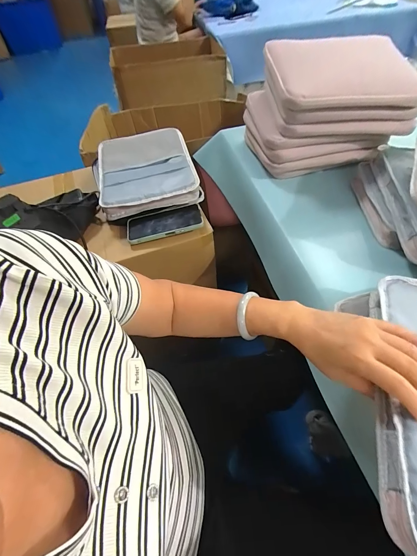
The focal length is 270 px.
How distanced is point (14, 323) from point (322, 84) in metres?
0.79

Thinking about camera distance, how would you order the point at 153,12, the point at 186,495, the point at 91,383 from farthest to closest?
the point at 153,12 → the point at 186,495 → the point at 91,383

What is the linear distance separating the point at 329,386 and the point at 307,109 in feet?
1.63

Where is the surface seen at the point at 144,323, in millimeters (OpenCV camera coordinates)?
(-87, 61, 372)

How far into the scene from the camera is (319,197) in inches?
22.68

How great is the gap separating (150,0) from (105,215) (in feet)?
4.17

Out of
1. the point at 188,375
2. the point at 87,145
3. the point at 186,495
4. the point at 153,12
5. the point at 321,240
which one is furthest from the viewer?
the point at 153,12

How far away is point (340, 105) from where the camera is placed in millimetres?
517

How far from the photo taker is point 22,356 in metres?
0.19

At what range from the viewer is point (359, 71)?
642 mm

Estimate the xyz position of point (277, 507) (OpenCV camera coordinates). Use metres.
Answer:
(0.123, 0.413, 0.493)

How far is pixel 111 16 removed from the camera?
1829 mm

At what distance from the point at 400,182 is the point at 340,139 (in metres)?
0.16

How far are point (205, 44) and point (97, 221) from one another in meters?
1.37

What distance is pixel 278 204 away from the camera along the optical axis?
0.57 meters

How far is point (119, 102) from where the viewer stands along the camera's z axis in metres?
1.42

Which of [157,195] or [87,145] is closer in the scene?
[157,195]

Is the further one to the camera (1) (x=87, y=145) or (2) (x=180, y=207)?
(1) (x=87, y=145)

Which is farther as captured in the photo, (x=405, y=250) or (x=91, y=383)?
(x=405, y=250)

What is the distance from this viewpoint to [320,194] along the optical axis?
1.917 ft

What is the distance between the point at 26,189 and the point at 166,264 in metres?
0.46

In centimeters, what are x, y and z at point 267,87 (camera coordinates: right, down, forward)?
(13.4, -43.2, 62.0)

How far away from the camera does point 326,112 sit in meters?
0.52
